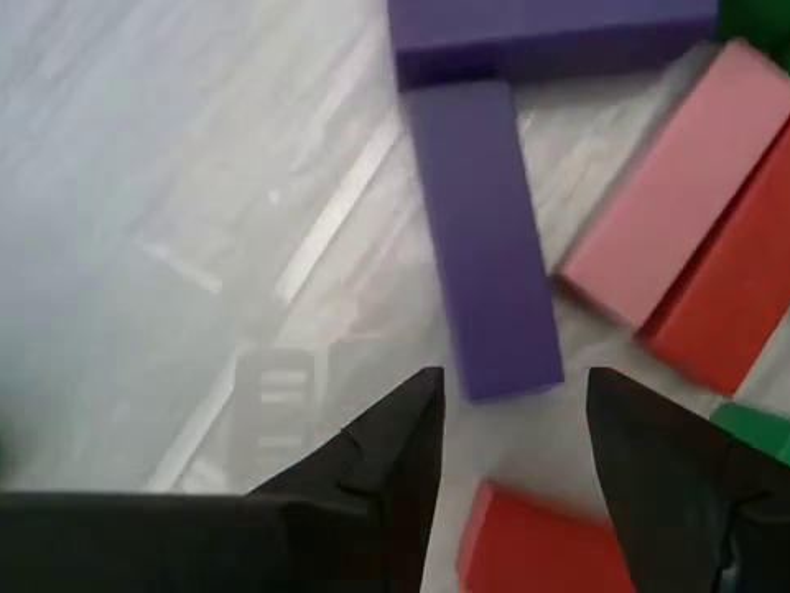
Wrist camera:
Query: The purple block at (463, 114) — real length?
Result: Around 7.5 cm
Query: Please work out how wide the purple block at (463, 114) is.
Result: Around 2.4 cm
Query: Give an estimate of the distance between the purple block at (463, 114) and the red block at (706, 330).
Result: Around 7.8 cm
